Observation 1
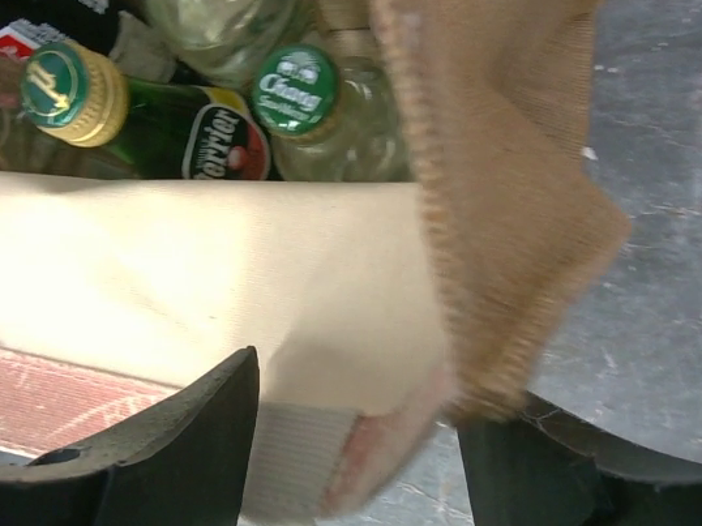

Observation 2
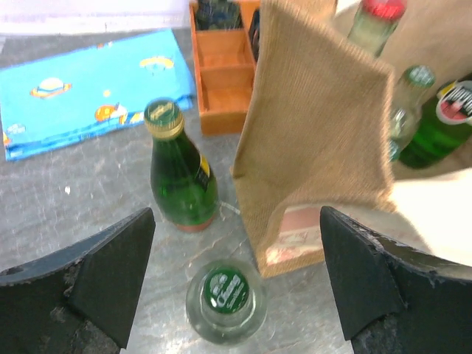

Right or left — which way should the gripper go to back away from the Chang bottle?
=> left
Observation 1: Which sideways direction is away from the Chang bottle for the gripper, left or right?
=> right
